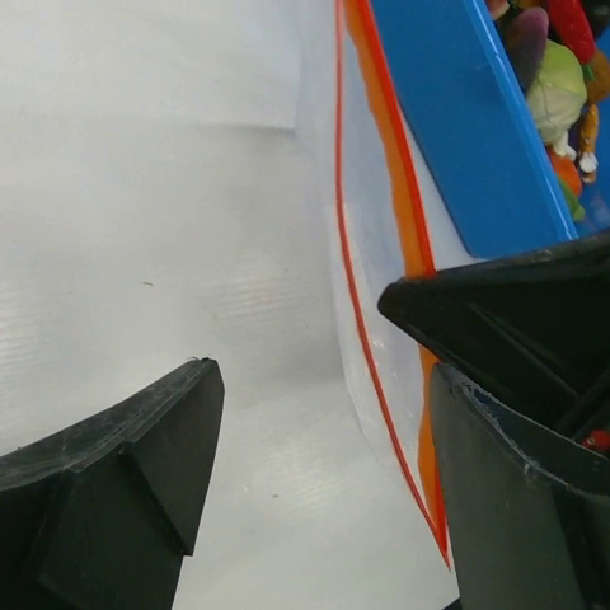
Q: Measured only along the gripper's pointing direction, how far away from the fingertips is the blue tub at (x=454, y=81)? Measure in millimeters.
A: 363 millimeters
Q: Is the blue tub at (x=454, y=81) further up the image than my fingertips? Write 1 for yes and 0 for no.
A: 1
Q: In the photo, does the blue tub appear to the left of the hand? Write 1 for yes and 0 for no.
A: 0
